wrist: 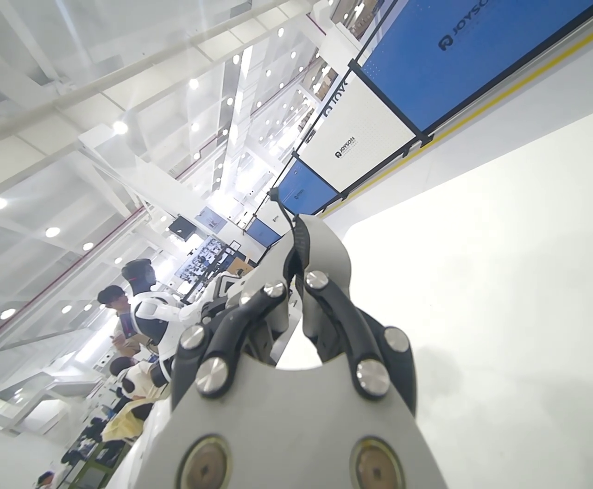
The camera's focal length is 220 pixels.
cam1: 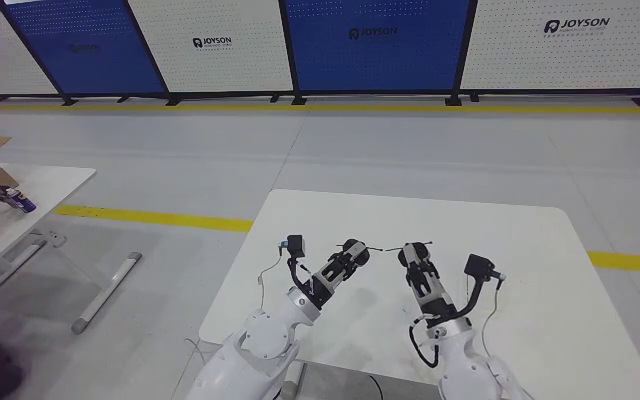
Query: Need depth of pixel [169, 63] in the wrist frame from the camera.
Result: Around 5.27 metres
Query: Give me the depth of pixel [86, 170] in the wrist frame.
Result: Around 5.01 metres
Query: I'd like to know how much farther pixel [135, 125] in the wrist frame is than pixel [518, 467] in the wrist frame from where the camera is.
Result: Around 5.20 metres
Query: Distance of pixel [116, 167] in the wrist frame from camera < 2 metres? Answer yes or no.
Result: No
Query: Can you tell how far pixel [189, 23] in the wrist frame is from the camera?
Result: Around 5.30 metres
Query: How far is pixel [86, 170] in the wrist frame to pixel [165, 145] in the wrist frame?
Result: Around 2.06 metres
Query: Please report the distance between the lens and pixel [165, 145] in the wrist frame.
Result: Around 6.32 metres
